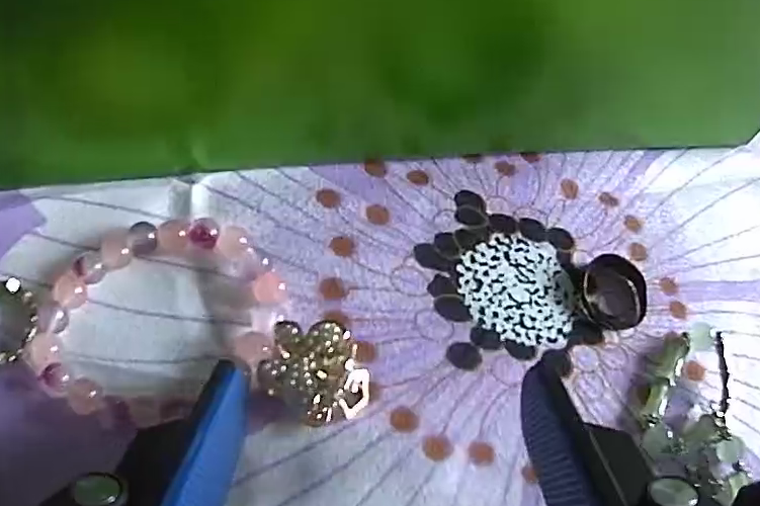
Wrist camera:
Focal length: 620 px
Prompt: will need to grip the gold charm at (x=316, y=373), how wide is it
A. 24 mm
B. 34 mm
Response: A

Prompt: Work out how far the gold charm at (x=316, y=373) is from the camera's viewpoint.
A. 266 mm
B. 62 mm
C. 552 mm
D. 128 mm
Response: D

